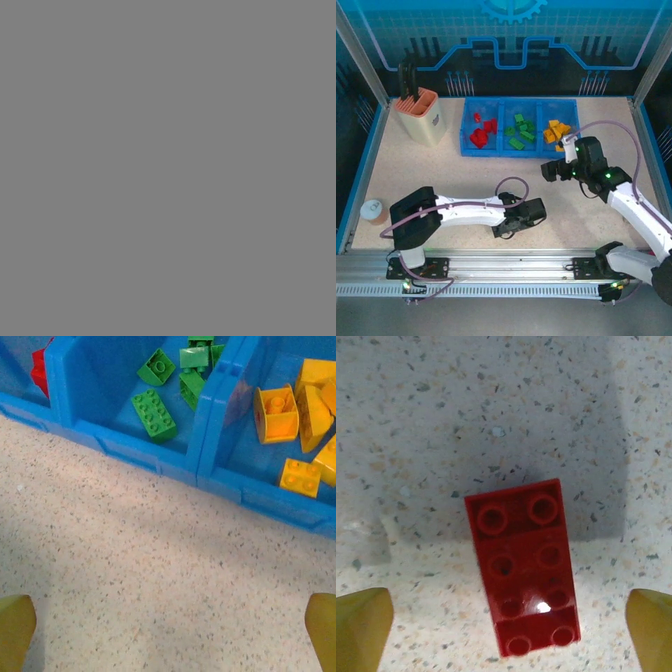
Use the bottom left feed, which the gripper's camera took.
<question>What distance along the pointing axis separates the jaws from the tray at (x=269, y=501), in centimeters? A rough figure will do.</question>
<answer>about 14 centimeters</answer>
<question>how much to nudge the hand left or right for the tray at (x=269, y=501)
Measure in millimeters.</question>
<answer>right: 85 millimeters</answer>
